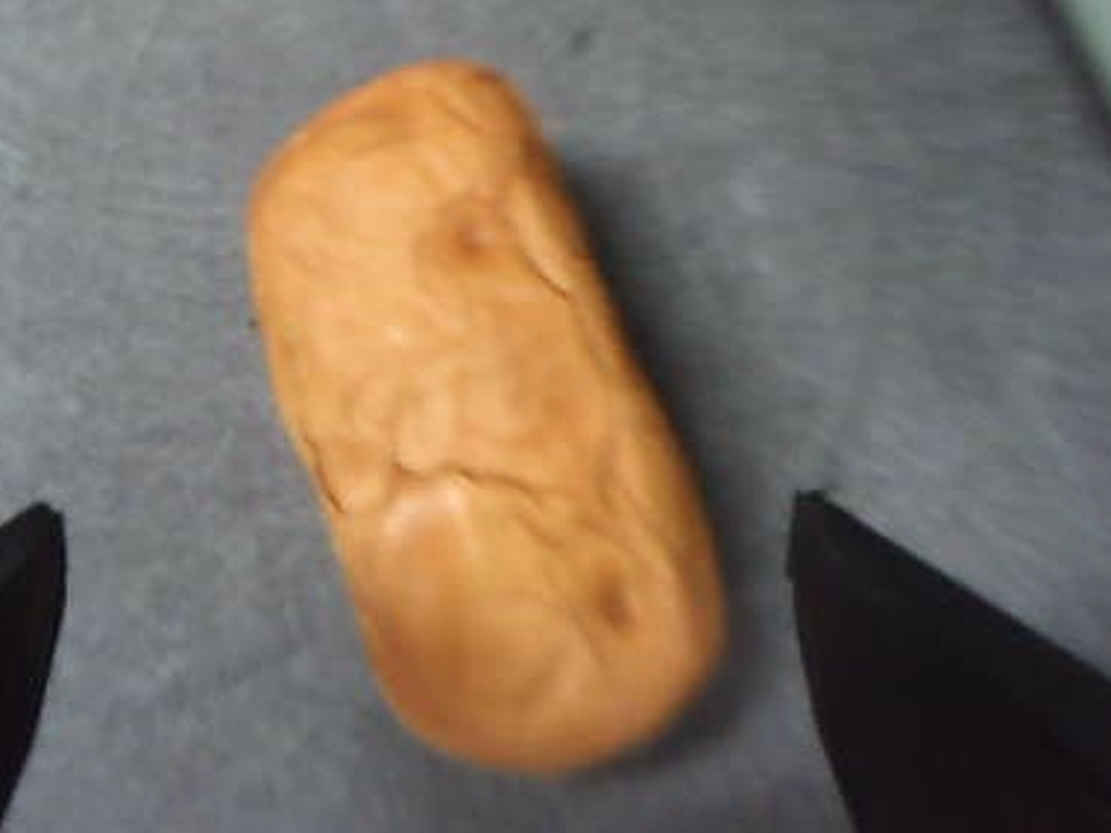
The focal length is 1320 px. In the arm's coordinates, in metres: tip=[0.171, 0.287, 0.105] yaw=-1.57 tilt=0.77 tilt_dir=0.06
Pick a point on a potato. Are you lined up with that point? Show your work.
Potato: at (473, 412)
Where the gripper would land if lowered straight down: (446, 592)
Error right in the image ≈ 0.004 m
Error up in the image ≈ 0.020 m
Image right, in the arm's axes = (cos(yaw), sin(yaw)) = (cos(-1.57), sin(-1.57)) = (0.001, -1.000)
Image up, in the arm's axes = (-sin(yaw), cos(yaw)) = (1.000, 0.001)
Move = error right · image right + error up · image up = 0.004 · (0.001, -1.000) + 0.020 · (1.000, 0.001) = (0.020, -0.004) m
New position = tip + move = (0.171, 0.287) + (0.020, -0.004) = (0.191, 0.283) m
Length of the move = √(0.020² + (-0.004)²) = 0.02040 m
Lined up (within 0.02 m)? 0.02040 ≥ 0.02, so no
